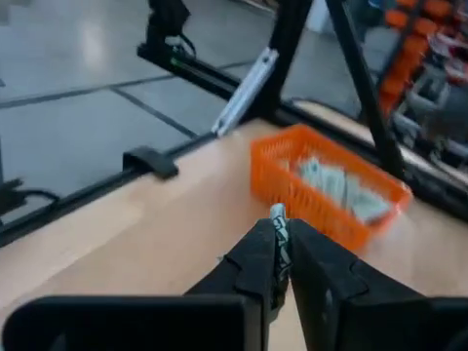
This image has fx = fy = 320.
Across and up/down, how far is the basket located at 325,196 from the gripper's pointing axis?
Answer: right by 5.9 centimetres / down by 6.2 centimetres
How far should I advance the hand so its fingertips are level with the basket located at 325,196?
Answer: 16.8 centimetres
